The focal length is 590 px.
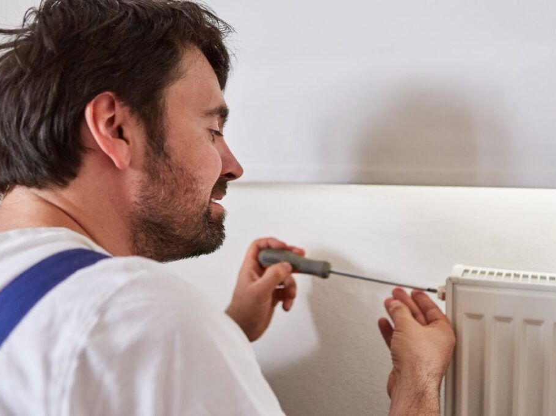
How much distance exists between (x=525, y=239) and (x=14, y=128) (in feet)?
2.28

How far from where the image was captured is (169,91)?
690 mm

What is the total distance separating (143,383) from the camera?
430 millimetres

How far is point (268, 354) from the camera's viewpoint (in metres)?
1.07

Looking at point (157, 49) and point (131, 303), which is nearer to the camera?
point (131, 303)

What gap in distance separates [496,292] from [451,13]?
375 millimetres

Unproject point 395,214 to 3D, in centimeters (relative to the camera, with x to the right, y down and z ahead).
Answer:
(19, 1, 93)

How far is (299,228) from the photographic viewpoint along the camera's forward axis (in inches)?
39.9

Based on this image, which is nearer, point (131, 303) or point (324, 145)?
point (131, 303)

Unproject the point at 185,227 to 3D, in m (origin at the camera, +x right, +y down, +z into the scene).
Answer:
(-0.11, 0.02, 0.74)

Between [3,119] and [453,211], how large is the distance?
0.63 m

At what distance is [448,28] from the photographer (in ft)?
2.62

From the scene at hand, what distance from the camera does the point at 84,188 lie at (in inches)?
25.5

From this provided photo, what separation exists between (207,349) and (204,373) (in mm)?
18

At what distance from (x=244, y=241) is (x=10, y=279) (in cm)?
63

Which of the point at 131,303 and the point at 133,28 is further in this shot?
the point at 133,28

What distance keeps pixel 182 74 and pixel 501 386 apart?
58 centimetres

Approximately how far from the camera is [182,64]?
72 centimetres

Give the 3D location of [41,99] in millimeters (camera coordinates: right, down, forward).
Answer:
(-261, -120, 650)

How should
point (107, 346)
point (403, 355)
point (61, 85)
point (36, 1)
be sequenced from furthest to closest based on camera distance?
point (36, 1) > point (403, 355) > point (61, 85) > point (107, 346)

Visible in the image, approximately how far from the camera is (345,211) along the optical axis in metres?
0.97

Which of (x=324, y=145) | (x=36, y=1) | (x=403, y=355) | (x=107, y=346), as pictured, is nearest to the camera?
(x=107, y=346)

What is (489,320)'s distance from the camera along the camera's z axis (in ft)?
2.52
